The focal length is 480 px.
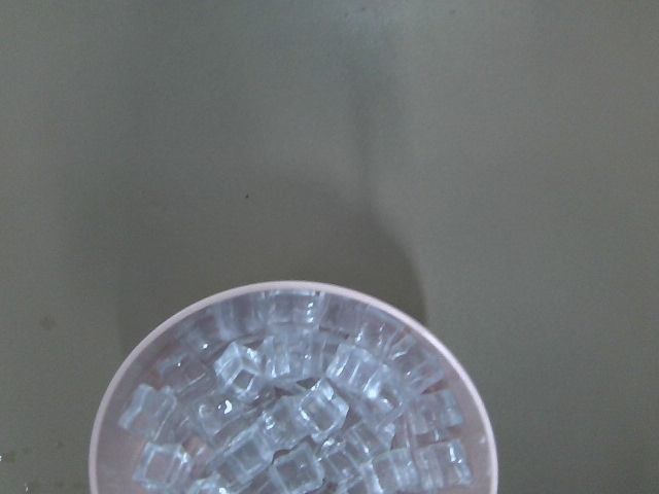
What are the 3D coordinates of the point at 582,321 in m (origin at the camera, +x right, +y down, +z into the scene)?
(0.169, 0.051, 0.320)

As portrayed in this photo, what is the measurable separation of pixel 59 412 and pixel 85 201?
0.150 m

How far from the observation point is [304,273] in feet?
1.038

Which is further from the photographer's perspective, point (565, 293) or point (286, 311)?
point (565, 293)

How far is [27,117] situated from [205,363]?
0.651 feet

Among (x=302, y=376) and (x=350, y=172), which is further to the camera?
(x=350, y=172)

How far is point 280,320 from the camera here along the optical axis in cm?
24.0

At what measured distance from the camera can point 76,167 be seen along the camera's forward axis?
30.8cm

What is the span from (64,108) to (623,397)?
1.373 feet

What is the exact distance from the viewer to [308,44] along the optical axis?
0.974ft

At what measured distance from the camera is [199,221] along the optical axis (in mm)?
312

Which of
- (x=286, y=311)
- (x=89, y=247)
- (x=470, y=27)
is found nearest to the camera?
(x=286, y=311)

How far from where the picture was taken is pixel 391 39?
0.972ft

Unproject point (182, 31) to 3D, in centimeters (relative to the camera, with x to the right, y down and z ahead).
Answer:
(-9.2, -13.3, 29.6)

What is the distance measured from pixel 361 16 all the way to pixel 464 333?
0.215m

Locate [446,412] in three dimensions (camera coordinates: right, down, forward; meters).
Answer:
(0.063, 0.091, 0.260)

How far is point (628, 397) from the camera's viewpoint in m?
0.326

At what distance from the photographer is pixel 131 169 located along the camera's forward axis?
308 mm

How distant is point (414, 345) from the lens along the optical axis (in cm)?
25.8

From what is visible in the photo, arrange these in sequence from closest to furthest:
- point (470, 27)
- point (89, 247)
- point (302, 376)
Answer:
point (302, 376) < point (470, 27) < point (89, 247)

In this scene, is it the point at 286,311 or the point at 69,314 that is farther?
the point at 69,314

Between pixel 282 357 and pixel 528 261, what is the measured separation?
0.174 meters

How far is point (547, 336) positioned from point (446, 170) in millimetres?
132
